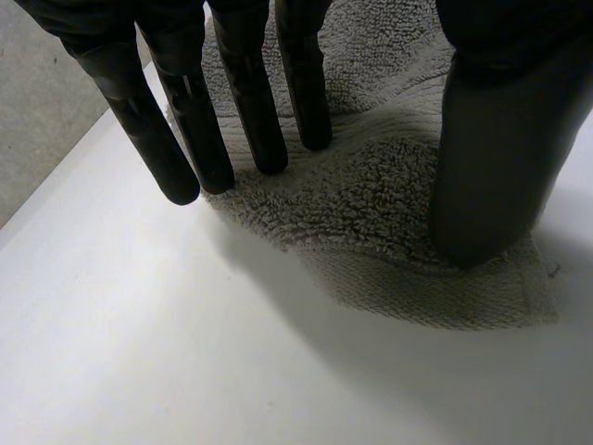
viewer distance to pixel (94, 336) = 7.7 in
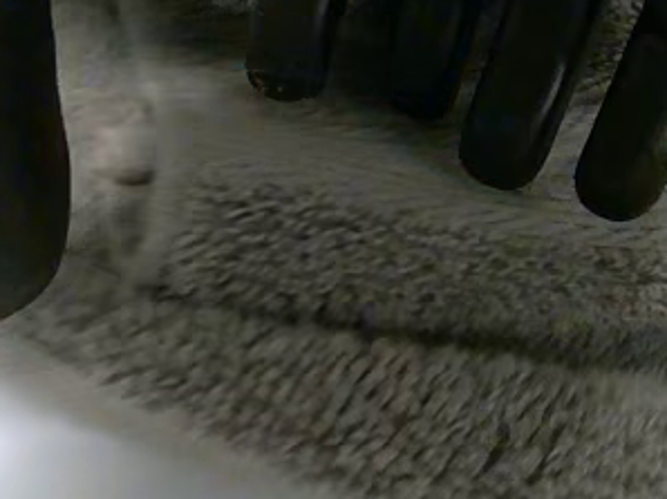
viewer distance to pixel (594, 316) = 5.3 in
